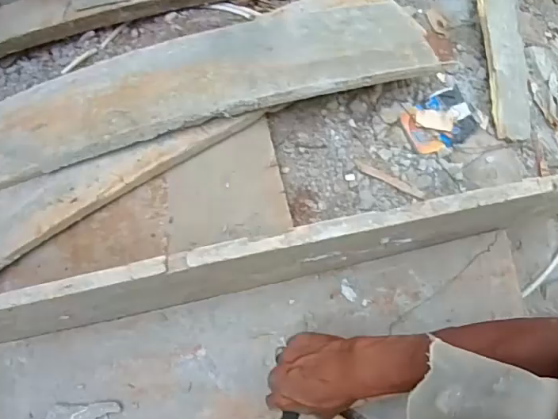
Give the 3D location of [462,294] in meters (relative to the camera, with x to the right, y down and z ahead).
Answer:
(0.237, 0.107, 0.593)

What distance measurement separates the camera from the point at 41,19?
0.751 metres

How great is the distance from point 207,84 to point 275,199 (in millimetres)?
181

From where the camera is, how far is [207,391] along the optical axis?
562mm

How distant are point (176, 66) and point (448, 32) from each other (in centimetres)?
47.7

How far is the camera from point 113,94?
2.123 ft

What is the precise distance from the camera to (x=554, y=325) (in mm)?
329

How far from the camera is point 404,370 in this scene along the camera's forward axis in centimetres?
38.7

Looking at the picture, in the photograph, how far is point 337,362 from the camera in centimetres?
42.1

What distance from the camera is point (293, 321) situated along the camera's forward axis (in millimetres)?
588

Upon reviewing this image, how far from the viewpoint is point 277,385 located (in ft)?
1.499

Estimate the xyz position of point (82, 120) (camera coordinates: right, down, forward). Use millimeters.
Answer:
(-272, -126, 633)

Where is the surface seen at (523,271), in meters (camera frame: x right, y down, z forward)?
(0.361, 0.087, 0.654)

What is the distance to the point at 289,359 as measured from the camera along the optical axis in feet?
1.503
